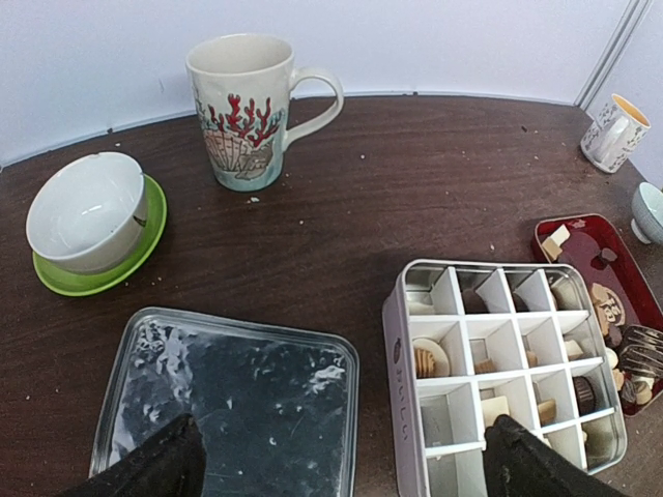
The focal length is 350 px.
Prompt: If the image were cropped to keep only x < width / 2, would the white divided box at pixel 436,411 be cut out?
Response: yes

Prompt: From the camera's perspective, if the gripper moves sideways to knock the coral-patterned mug aside, is the gripper side closest to the coral-patterned mug its right or left?
Response: left

